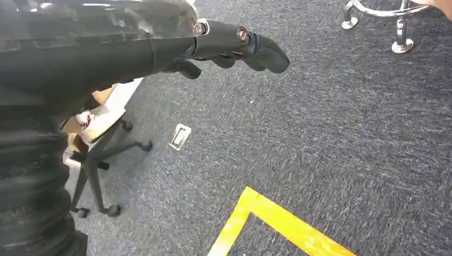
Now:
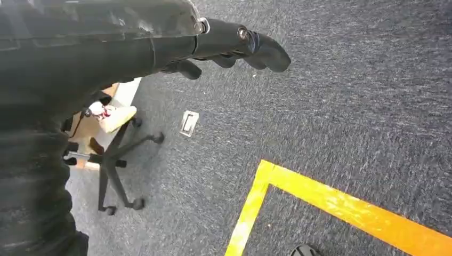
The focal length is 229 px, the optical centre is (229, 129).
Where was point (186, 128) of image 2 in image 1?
[176, 141]
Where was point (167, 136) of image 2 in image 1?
[155, 146]
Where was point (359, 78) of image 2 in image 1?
[351, 124]
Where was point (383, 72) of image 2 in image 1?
[373, 122]
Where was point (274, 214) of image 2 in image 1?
[251, 244]
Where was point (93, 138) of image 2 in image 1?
[78, 136]
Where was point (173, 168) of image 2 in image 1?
[156, 180]
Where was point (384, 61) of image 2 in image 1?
[375, 111]
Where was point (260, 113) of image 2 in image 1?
[252, 140]
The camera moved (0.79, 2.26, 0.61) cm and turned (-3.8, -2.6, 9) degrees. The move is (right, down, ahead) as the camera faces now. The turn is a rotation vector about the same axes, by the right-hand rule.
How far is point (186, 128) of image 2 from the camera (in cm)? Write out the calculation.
Same point in image 1: (176, 141)
Lens distortion: small
With the camera's turn undone = (176, 141) rotated by (3.8, 2.6, -9) degrees = (188, 133)
Disparity in y = 133 - 128 = 5 px, too small to triangulate
Depth: about 96.6 cm
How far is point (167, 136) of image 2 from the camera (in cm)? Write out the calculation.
Same point in image 1: (155, 146)
Lens distortion: small
With the camera's turn undone = (155, 146) rotated by (3.8, 2.6, -9) degrees = (169, 141)
Disparity in y = 141 - 136 = 5 px, too small to triangulate
Depth: about 105.0 cm
